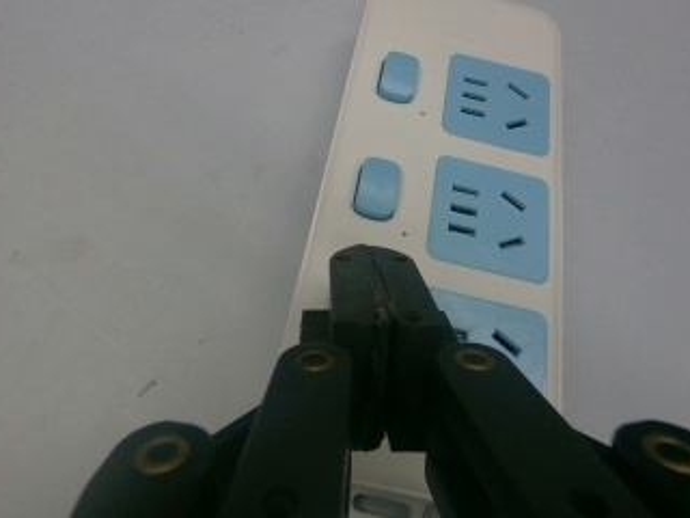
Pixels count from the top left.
camera range to the spot at pixel <382, 257> = 94mm
the spot at pixel <492, 178> distance from viewpoint = 139mm
camera depth of the spot at pixel <619, 253> = 171mm
the spot at pixel <287, 70> camera range = 182mm
